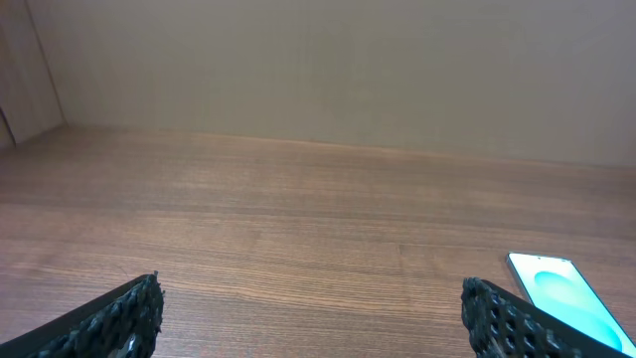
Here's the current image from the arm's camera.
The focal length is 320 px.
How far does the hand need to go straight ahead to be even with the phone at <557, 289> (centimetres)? ~17.1 centimetres
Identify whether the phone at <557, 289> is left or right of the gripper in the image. right
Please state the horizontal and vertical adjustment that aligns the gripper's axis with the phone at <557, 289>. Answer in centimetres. right 24.3 centimetres; down 17.0 centimetres
